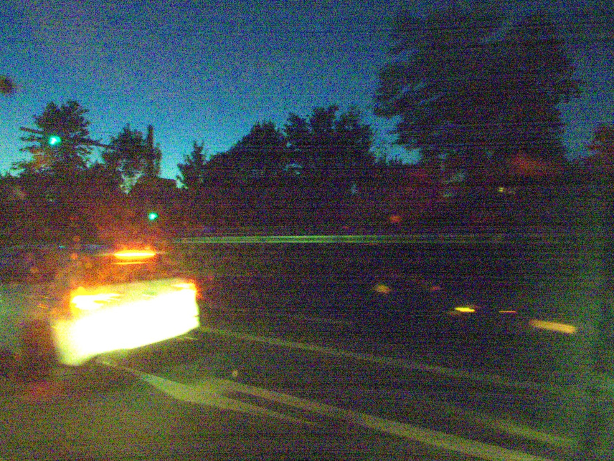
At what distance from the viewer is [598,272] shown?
11.0m

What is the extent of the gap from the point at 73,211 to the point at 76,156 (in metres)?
4.94

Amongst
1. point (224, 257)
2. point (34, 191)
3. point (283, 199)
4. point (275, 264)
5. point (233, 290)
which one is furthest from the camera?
point (283, 199)

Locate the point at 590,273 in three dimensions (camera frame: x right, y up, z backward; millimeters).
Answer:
(8052, -1186, -11052)

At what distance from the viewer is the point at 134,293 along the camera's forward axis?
13.3ft

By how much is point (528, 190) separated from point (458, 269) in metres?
24.0

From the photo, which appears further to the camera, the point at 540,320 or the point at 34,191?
the point at 34,191

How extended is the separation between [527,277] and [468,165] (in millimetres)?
7281

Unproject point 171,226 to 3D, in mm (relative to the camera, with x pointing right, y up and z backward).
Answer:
(-9111, 260, -25007)

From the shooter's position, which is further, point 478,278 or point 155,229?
point 155,229

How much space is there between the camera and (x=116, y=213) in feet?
92.7

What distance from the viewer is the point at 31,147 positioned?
31.2 metres

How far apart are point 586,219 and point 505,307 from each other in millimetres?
5074

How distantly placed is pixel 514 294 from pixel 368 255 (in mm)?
5193

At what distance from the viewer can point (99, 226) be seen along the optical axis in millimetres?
29564

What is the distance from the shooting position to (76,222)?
30.4m

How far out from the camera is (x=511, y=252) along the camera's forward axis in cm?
1258

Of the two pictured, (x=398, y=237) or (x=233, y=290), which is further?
(x=398, y=237)

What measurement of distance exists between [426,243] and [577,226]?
5.81 m

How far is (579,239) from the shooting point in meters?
11.7

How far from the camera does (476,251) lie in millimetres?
13127

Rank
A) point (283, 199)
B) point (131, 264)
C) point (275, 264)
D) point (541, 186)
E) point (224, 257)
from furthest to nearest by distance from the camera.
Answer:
point (283, 199), point (541, 186), point (224, 257), point (275, 264), point (131, 264)

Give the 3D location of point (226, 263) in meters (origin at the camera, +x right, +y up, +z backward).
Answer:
(-3.70, -1.46, -17.12)
